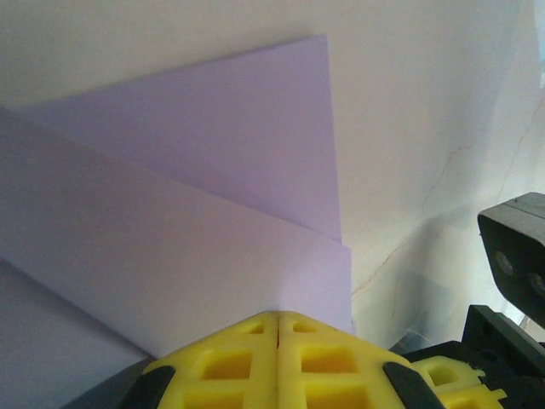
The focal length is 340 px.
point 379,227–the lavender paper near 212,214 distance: 2.9 in
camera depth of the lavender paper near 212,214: 2.8 in
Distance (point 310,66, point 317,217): 1.6 in
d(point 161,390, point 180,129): 1.8 in
